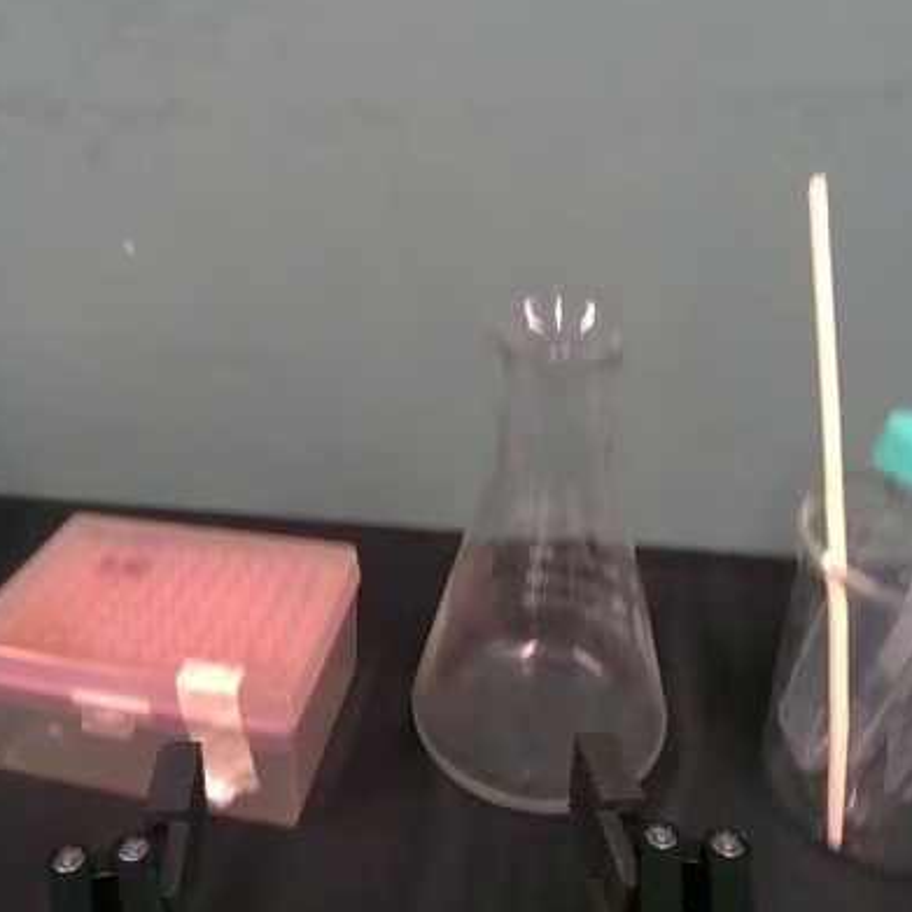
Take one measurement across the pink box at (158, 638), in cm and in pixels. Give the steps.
Real size ≈ 9.6 cm
Edge pixels: (127, 794), (181, 524)
Apparent size = √((181 - 127)² + (794 - 524)²) = 275 px
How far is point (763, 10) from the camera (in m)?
0.530
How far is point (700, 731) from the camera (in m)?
0.311
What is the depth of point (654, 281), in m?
0.616
